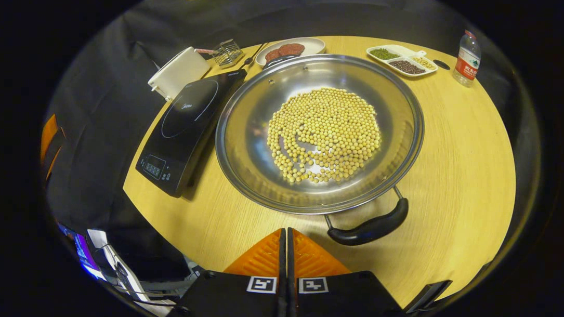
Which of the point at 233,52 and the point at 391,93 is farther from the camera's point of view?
the point at 233,52

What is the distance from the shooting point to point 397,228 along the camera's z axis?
0.499 ft

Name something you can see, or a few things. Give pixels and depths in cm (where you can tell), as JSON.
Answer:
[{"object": "pot", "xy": [256, 127], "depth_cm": 26.0}, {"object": "induction cooktop", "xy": [183, 127], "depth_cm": 31.8}, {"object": "wooden table", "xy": [463, 142]}]

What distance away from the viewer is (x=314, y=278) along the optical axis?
0.06 metres

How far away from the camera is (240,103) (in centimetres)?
25.0

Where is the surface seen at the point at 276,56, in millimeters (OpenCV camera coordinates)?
(-18, -324, 388)

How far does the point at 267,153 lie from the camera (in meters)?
0.24

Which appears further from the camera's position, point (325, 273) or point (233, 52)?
point (233, 52)

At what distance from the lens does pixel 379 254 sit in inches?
5.74

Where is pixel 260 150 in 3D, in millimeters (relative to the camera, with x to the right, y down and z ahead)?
(-31, -13, 244)

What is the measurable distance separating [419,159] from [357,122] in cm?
11.2

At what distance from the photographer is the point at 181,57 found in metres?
0.41

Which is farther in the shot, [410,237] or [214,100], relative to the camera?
[214,100]

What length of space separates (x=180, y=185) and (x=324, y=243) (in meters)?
0.26

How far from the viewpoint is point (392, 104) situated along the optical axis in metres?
0.18

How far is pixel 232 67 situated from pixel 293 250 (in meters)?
0.62

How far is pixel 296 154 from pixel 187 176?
200mm

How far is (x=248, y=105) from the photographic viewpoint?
25.8 centimetres
